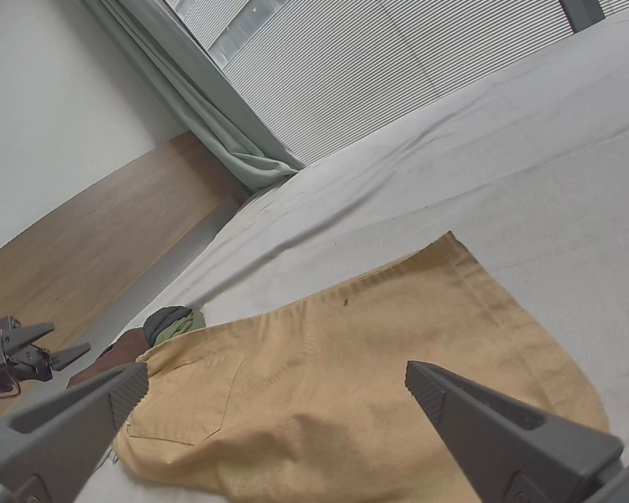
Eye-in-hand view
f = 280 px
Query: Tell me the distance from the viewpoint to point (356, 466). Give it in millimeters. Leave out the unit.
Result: 137
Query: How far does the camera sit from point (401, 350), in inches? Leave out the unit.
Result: 8.7
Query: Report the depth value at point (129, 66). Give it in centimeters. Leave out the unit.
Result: 102.6
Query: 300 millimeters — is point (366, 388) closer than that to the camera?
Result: Yes.
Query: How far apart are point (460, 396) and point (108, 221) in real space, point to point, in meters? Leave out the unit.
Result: 1.122
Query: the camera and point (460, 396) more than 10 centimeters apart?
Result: No.
